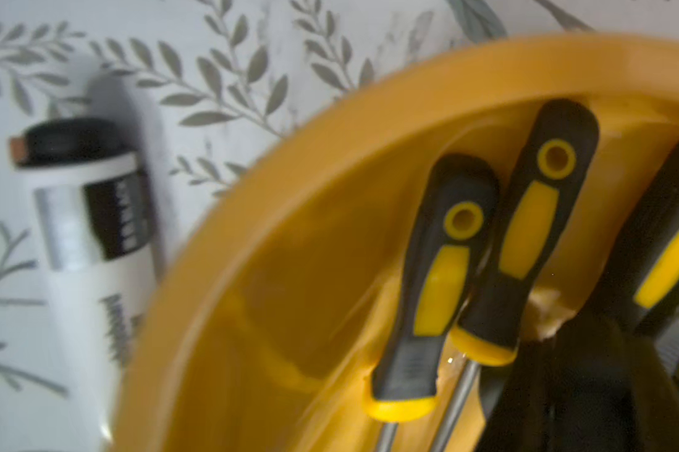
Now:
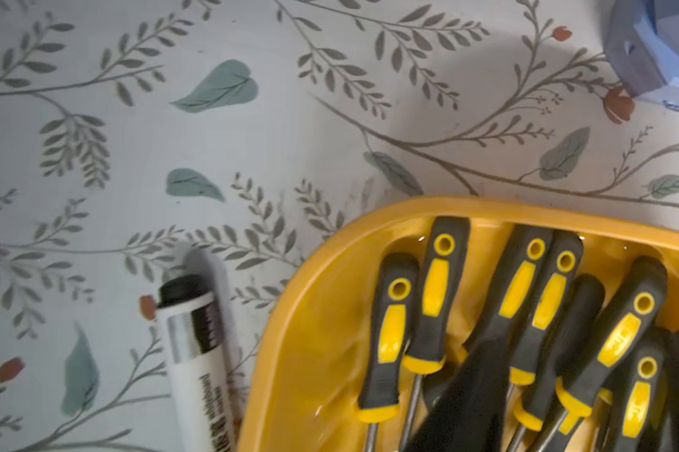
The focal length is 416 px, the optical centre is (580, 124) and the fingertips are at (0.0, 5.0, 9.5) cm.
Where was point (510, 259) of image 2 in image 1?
[667, 208]
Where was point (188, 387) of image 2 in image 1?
[79, 313]
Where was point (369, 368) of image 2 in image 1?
[394, 338]
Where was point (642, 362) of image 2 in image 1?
out of view
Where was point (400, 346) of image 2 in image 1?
[452, 312]
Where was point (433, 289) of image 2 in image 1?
[523, 233]
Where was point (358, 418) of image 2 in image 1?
[368, 410]
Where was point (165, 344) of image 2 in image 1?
[33, 234]
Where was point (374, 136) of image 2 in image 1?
out of view
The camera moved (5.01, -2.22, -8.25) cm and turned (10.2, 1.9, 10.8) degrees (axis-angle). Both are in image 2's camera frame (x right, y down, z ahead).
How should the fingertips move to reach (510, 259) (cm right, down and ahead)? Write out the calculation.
Same point in image 1: (667, 208)
Lens distortion: small
With the camera's turn undone = (667, 208) rotated by (-10.2, -1.9, -10.8) degrees = (679, 270)
Shift in x = 679 - 510 = 169 px
Pixels from centre = 679 - 580 = 99 px
Depth = (focal length * move right - pixels from centre * move ahead) / shift = (416 * 5.01 - 99 * (-8.25)) / 169 = (2084.16 - (-816.75)) / 169 = 2900.91 / 169 = 17.2 cm
Right of the camera ~ -2.9 cm
Down from the camera ~ 5.2 cm
From the fingertips = (right, down, depth) - fingertips = (-2.9, 5.2, 17.2) - (0.0, 5.0, 9.5) = (-2.9, 0.2, 7.7) cm
Between the fingers? no
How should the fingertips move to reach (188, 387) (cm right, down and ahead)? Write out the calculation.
Same point in image 1: (79, 313)
Lens distortion: small
With the camera's turn undone = (79, 313) rotated by (-10.2, -1.9, -10.8) degrees = (33, 537)
Shift in x = 33 - 188 = -155 px
Pixels from centre = 33 - 580 = -547 px
Depth = (focal length * move right - pixels from centre * move ahead) / shift = (416 * 5.01 - (-547) * (-8.25)) / (-155) = (2084.16 - 4512.75) / (-155) = -2428.59 / (-155) = 15.7 cm
Right of the camera ~ -14.9 cm
Down from the camera ~ 9.3 cm
From the fingertips = (right, down, depth) - fingertips = (-14.9, 9.3, 15.7) - (0.0, 5.0, 9.5) = (-14.9, 4.3, 6.2) cm
Between the fingers? no
